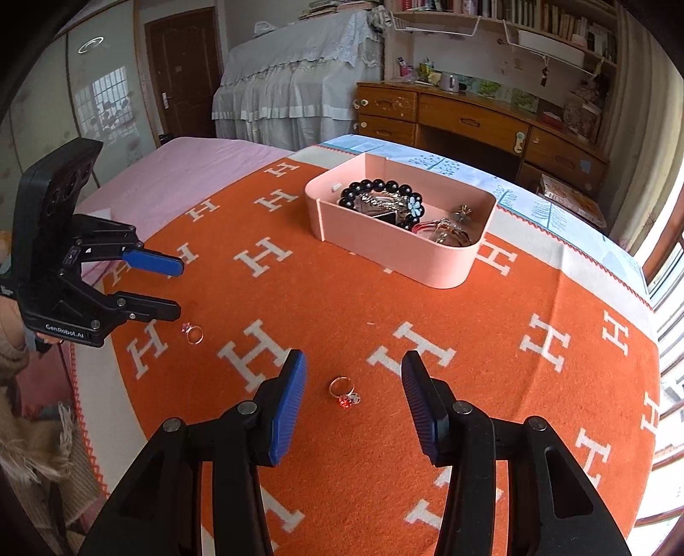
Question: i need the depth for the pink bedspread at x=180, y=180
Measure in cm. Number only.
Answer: 75.2

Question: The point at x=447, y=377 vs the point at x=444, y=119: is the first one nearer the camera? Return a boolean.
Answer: True

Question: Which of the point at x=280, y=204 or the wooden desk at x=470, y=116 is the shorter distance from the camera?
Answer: point at x=280, y=204

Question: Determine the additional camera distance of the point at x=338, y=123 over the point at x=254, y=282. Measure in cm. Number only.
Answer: 98.4

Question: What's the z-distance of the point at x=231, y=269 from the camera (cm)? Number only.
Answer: 24.3

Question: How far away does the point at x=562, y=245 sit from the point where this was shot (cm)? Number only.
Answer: 25.8

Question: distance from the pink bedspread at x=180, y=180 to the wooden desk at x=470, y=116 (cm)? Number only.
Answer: 116.5

